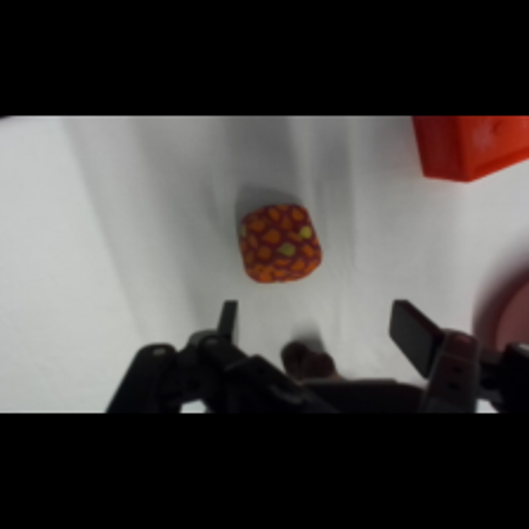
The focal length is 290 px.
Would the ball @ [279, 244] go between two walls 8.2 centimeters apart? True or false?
True
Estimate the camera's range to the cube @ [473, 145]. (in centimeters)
Roughly 18.9 centimeters from the viewpoint.
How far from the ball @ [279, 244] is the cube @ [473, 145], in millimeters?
Roughly 144 millimeters in a straight line.
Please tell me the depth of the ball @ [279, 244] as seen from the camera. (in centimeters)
The depth is 21.2 centimeters.
